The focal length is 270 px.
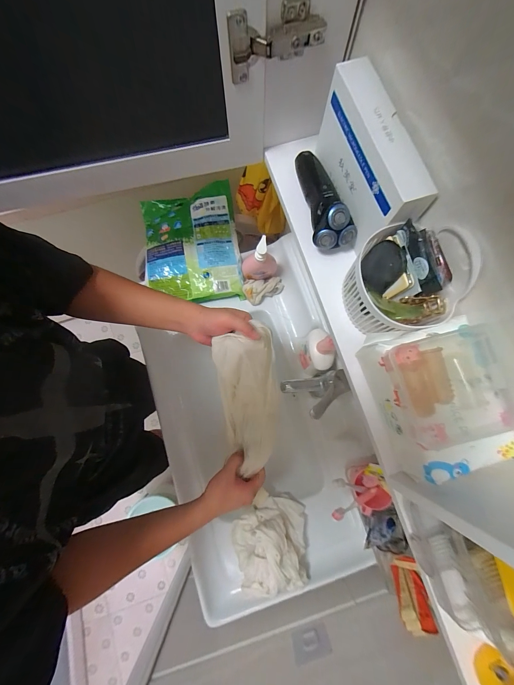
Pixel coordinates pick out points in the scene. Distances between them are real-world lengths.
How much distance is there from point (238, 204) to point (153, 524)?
0.812 metres

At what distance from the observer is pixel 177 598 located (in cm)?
69.3

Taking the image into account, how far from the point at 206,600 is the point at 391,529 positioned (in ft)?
1.363

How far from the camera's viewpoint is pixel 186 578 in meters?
0.754

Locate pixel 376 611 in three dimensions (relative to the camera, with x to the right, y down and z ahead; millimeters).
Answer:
(232, 521, 522)

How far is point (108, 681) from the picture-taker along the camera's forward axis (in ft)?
3.775

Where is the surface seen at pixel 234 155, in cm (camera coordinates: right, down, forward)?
(-3.5, -28.4, 40.9)

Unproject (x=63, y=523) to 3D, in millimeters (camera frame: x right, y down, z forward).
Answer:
(-231, 216, 322)

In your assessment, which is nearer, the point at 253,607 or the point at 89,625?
the point at 253,607

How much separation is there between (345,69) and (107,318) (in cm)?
46.6

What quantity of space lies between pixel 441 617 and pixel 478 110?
1.664ft

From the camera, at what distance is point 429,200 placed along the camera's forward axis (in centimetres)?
27.9

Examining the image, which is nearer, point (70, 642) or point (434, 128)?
point (434, 128)

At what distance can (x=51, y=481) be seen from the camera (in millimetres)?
313

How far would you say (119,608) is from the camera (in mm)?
1237

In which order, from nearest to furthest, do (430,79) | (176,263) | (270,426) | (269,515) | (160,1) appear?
(160,1) → (430,79) → (270,426) → (269,515) → (176,263)

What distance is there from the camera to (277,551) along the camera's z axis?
1.793ft

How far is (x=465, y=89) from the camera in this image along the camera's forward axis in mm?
221

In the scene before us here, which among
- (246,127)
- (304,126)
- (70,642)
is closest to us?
(246,127)

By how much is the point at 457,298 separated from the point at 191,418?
0.659m

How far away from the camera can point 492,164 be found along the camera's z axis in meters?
0.221

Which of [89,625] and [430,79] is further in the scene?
[89,625]

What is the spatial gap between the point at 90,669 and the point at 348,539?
1.461 metres
